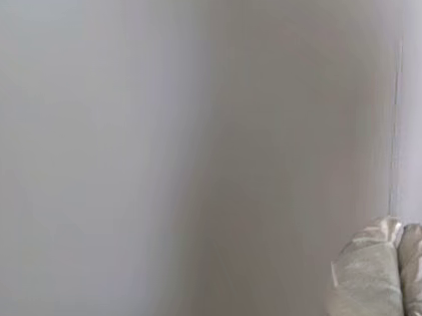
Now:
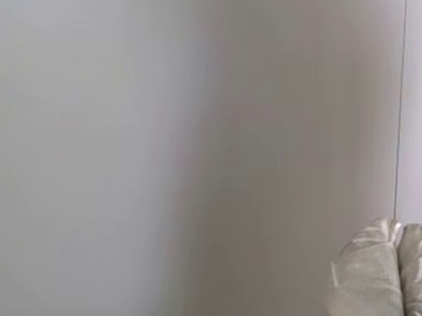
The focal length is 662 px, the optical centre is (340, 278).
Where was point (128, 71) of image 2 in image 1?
[125, 75]
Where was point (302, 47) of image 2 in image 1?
[298, 51]
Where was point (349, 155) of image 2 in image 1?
[345, 158]
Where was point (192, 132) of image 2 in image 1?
[189, 136]
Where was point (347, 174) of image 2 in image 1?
[343, 176]
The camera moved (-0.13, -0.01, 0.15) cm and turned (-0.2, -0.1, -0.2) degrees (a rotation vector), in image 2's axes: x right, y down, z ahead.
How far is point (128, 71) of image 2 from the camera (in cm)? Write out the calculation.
In image 1: (125, 75)
Lens distortion: small
With the camera's turn undone = (125, 75) rotated by (0.2, 0.1, 0.2) degrees = (127, 72)
Shift in x = 127 - 128 = -1 px, too small to triangulate
Depth by eye ~ 37.4 cm
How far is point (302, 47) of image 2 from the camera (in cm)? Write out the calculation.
In image 1: (298, 51)
Lens distortion: small
With the camera's turn undone = (298, 51) rotated by (0.2, 0.1, 0.2) degrees = (300, 48)
Shift in x = 300 - 302 = -2 px, too small to triangulate
Depth by eye ~ 43.3 cm
